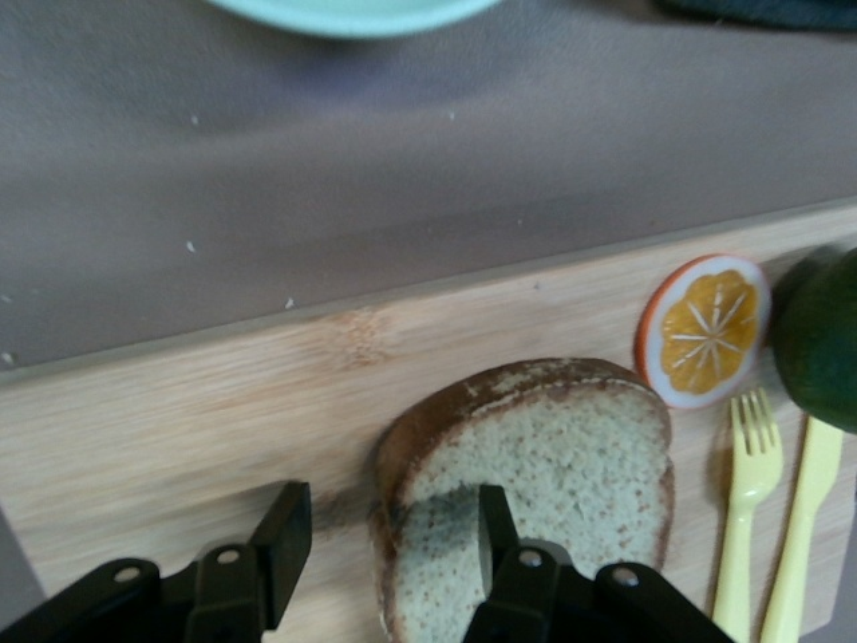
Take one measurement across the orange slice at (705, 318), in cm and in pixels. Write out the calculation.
Real size: about 5.7 cm
Edge pixels: (676, 406), (727, 255)
Size in pixels = sqrt((727 - 676)^2 + (406 - 255)^2) = 159 px
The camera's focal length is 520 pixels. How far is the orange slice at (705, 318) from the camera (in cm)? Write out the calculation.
Depth = focal length * real size / size in pixels = 520 * 5.7 / 159 = 18.6 cm
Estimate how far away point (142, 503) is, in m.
0.14
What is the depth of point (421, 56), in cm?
14.3
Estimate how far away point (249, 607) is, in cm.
9.2
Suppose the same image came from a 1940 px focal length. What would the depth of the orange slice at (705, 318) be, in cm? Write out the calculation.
Depth = focal length * real size / size in pixels = 1940 * 5.7 / 159 = 69.5 cm
